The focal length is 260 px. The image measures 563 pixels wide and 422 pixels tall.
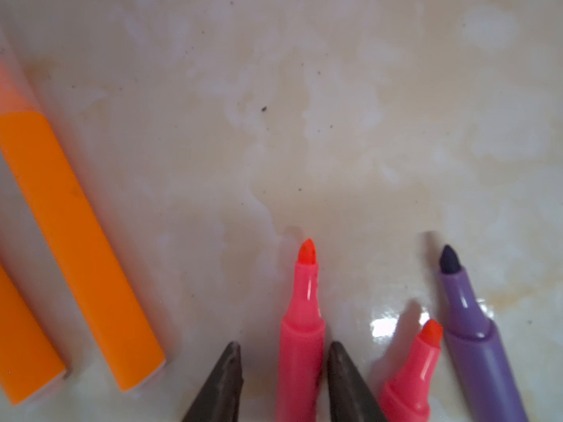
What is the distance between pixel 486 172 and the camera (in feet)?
0.291

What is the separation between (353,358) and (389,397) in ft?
0.051

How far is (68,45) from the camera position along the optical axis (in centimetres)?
9.4

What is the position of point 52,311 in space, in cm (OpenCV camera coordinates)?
(-9.0, 3.7, 10.4)

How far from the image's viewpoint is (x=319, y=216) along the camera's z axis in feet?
0.307

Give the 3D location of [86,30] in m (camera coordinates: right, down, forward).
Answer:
(-0.069, -0.060, 0.093)

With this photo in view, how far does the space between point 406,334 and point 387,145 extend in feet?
0.207

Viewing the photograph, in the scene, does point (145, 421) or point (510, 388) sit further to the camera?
point (145, 421)

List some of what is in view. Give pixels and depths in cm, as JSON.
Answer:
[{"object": "pink-red pens", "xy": [301, 359], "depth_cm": 8.7}]

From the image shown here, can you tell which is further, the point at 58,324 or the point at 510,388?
the point at 58,324

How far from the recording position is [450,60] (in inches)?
3.39

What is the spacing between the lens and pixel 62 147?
0.320ft

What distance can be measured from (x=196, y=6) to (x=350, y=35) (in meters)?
0.053

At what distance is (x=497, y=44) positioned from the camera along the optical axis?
85 millimetres

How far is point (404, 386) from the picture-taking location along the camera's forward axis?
0.294ft

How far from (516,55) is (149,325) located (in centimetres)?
15.5

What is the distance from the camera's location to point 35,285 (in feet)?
0.338
